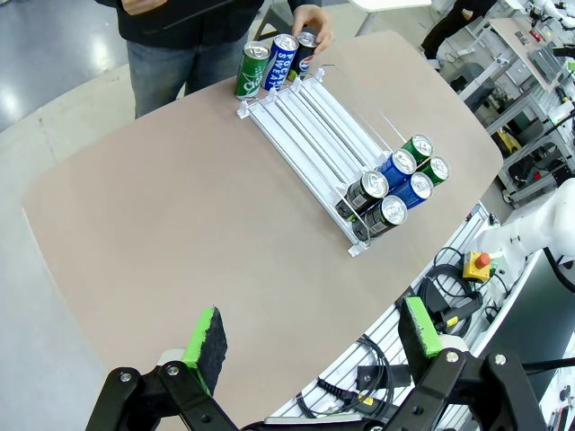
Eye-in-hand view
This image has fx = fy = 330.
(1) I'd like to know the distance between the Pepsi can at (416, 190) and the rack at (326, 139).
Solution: I get 0.24 m.
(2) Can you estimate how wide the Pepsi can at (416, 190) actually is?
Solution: Probably around 0.04 m.
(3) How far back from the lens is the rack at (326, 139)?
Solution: I'd say 0.69 m.
